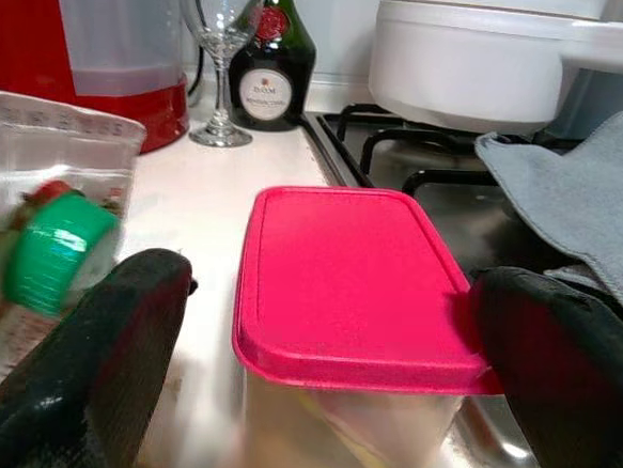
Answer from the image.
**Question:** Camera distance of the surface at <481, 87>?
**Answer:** 35.1 cm

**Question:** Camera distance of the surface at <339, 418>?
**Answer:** 10.2 cm

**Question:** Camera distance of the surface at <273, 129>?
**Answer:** 48.4 cm

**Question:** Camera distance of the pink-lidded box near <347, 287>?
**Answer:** 11.6 cm

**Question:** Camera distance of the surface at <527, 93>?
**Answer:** 35.3 cm

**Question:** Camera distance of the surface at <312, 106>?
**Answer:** 55.9 cm

